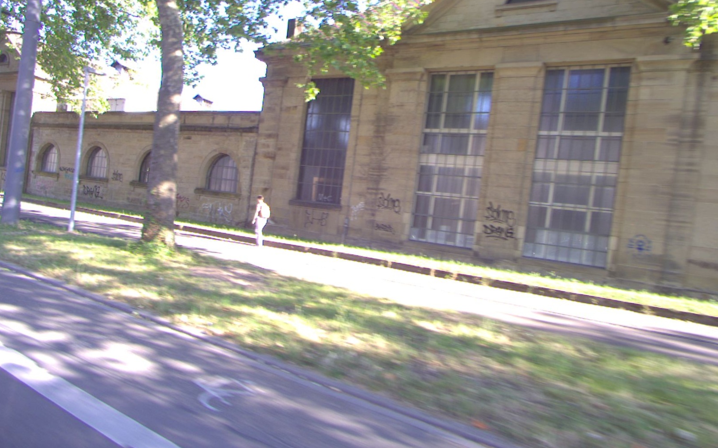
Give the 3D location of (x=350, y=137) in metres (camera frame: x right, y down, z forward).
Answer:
(-0.36, -3.41, 18.09)

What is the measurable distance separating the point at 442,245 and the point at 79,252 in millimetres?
11435

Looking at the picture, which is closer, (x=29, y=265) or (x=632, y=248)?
(x=29, y=265)

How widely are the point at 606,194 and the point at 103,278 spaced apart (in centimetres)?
1388

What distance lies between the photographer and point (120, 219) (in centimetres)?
1926

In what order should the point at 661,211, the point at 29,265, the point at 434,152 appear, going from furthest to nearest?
the point at 434,152 > the point at 661,211 > the point at 29,265

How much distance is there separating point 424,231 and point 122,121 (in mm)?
19135

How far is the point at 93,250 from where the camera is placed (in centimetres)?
952

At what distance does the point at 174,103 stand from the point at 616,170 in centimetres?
1300

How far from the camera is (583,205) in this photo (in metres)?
14.3

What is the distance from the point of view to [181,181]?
74.3 ft

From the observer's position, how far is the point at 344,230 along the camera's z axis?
1795 centimetres

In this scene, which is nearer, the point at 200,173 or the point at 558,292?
the point at 558,292

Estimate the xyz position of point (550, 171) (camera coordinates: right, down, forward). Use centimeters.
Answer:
(641, -168, 1485)

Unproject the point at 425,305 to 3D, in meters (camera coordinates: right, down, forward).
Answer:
(1.21, 1.43, 8.01)

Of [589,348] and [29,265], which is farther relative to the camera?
[29,265]

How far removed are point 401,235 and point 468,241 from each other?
2.48m

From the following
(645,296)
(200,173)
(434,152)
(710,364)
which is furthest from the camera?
(200,173)

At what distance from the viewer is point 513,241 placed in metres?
14.8

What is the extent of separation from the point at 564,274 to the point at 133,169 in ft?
72.9

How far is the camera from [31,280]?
7.33 metres

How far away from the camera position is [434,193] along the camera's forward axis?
1672 cm

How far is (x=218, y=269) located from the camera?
9.07 meters
